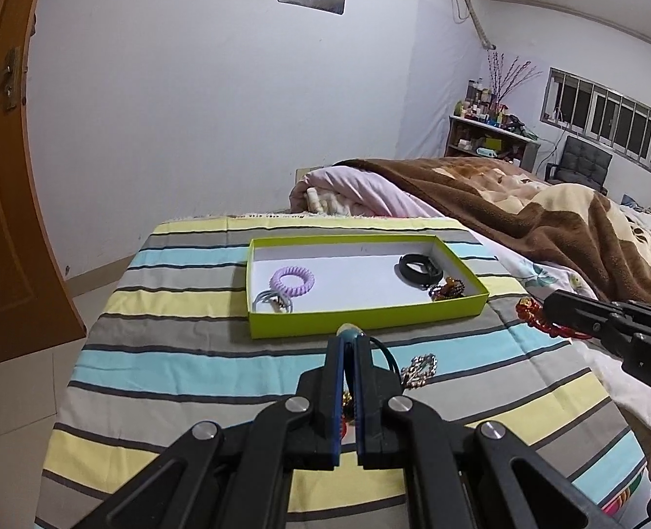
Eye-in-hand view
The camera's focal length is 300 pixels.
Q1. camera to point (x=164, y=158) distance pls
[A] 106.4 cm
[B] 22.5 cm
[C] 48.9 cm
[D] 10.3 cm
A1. [A] 106.4 cm

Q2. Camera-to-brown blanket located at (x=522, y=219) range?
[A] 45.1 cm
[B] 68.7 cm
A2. [B] 68.7 cm

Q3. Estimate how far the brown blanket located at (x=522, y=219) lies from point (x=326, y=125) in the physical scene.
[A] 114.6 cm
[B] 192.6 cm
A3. [A] 114.6 cm

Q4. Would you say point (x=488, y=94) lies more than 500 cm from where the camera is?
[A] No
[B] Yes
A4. [A] No

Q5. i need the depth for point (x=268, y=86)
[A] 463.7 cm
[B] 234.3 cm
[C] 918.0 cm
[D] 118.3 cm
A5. [D] 118.3 cm

